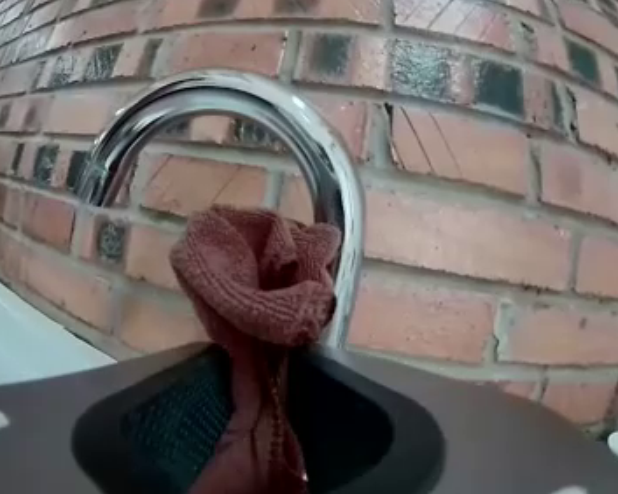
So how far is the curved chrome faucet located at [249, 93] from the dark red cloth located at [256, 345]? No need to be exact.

about 4 inches

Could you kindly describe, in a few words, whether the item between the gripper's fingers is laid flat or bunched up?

Bunched up

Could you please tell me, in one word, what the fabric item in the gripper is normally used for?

Cleaning

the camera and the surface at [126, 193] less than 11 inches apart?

yes

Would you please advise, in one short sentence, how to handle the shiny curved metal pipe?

Avoid knocking or scraping it, as its polished surface could get scratched.

